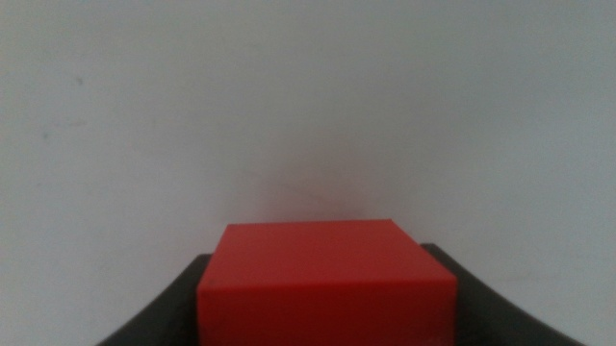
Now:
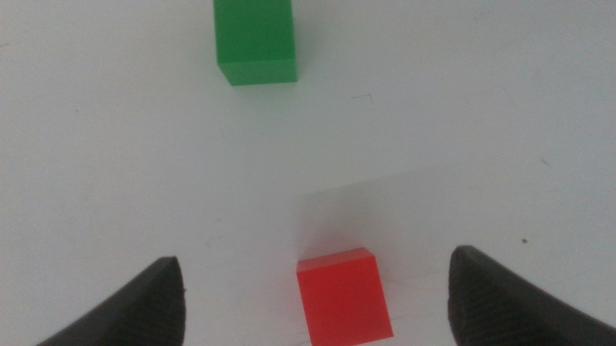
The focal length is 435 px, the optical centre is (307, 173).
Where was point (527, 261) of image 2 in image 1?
out of view
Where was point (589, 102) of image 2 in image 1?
out of view
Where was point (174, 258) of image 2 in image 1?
on the gripper
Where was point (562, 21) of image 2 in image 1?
out of view
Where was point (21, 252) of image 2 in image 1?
out of view
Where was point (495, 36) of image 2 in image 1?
out of view
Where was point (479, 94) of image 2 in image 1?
out of view
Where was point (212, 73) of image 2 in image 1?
out of view
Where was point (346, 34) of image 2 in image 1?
out of view
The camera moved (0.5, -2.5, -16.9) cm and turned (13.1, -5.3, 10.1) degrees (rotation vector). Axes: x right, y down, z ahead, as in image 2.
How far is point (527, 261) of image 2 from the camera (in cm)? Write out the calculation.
Same point in image 1: out of view, so can't triangulate
Depth by eye ≈ 31.5 cm
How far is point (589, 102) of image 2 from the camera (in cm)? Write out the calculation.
Same point in image 1: out of view, so can't triangulate
Depth by eye ≈ 32.8 cm
